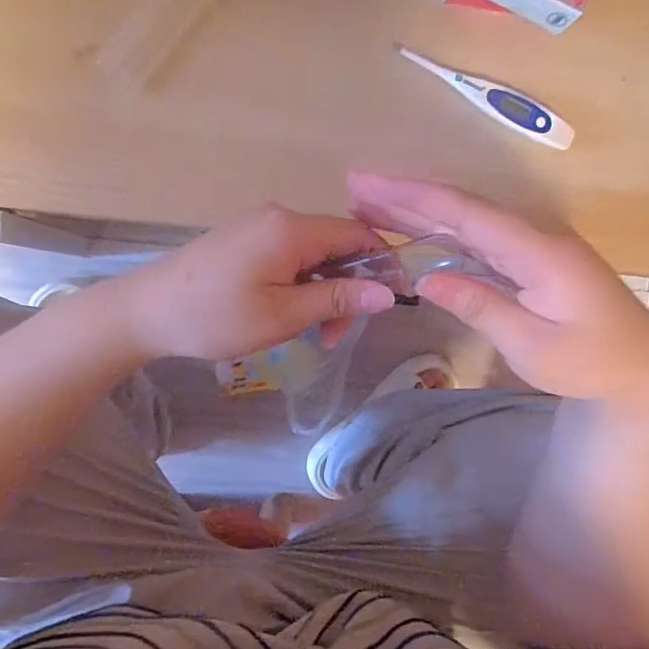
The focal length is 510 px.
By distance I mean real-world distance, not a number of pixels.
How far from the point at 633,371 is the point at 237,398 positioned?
1.928 ft

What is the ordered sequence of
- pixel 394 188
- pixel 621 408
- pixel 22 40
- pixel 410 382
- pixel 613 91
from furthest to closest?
pixel 410 382, pixel 613 91, pixel 22 40, pixel 621 408, pixel 394 188

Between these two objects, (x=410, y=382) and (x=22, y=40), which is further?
(x=410, y=382)

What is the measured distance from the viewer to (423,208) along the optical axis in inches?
8.58

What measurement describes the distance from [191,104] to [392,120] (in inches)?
4.98

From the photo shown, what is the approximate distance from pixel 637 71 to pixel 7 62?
15.35 inches

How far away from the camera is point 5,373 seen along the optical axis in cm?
23.0

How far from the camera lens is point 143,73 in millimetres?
296

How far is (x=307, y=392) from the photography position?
75.1 centimetres

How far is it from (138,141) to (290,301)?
0.499 ft

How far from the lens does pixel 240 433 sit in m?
0.767

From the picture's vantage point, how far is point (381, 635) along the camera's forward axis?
0.377 metres

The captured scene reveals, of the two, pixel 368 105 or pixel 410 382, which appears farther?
pixel 410 382

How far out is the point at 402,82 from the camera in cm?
32.0

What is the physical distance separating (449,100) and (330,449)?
0.547m

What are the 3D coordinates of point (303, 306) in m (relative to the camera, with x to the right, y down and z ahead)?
(-0.010, -0.008, 0.236)

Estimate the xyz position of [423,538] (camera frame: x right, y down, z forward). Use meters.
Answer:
(0.080, 0.173, 0.410)

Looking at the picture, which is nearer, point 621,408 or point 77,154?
point 621,408

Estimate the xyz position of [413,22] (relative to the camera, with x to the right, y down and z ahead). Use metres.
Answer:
(0.054, -0.184, 0.313)

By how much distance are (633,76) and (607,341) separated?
8.71 inches

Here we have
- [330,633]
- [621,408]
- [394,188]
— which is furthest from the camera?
[330,633]

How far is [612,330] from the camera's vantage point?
23.0 cm

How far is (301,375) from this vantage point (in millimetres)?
753
